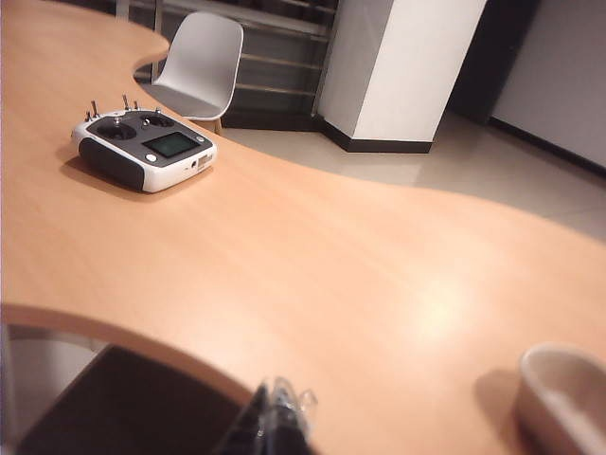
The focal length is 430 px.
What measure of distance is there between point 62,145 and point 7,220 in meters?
0.22

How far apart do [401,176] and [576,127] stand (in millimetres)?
3134

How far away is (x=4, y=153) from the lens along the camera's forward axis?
59.0cm

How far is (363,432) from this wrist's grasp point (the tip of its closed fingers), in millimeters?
288

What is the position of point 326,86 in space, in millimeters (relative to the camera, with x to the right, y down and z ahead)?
(129, -1212, 3677)

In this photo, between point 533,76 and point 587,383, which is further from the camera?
point 533,76

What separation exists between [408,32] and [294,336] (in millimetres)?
3259

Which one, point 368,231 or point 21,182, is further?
point 368,231

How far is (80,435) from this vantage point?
22.89 inches

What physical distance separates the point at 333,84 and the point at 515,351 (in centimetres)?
338.7

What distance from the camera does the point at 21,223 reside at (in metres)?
0.47

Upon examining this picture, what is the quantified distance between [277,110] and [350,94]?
2.033 ft

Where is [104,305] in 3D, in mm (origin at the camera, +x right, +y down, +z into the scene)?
(-189, 71, 396)

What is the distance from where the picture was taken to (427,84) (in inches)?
141.09

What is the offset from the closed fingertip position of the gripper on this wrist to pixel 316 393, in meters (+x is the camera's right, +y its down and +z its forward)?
(0.014, 0.104, 0.276)

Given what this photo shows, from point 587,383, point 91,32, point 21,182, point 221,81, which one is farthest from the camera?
point 221,81

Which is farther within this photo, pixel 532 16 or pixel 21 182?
pixel 532 16

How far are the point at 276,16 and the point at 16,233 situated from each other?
10.342ft

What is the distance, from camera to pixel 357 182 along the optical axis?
2.670ft

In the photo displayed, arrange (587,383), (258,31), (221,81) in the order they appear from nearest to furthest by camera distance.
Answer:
1. (587,383)
2. (221,81)
3. (258,31)

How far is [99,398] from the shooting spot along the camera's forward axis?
2.062 feet

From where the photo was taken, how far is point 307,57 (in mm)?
3471

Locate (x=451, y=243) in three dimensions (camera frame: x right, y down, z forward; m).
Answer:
(0.224, 0.023, 0.687)

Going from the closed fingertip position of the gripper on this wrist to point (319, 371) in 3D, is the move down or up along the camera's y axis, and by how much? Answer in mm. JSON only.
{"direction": "down", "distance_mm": 92}

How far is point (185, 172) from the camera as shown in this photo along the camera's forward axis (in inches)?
24.72

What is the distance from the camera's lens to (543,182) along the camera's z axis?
424.6 cm

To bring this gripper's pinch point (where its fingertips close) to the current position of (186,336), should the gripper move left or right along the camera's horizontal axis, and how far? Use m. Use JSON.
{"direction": "left", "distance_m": 0.103}
